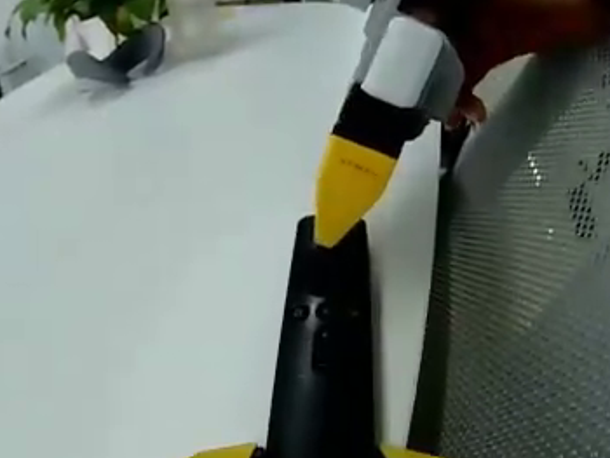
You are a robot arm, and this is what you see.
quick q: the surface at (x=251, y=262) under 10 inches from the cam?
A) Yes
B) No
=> A) Yes
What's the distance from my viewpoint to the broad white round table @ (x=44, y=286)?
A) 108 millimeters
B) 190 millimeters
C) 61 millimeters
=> B) 190 millimeters
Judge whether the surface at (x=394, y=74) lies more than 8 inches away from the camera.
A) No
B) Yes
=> A) No
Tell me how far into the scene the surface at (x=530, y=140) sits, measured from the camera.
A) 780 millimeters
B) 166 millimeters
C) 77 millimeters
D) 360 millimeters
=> B) 166 millimeters
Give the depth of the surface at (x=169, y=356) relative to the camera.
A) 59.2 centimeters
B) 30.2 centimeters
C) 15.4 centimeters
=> C) 15.4 centimeters
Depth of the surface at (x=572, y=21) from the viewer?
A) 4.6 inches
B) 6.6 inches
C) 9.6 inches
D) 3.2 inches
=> A) 4.6 inches
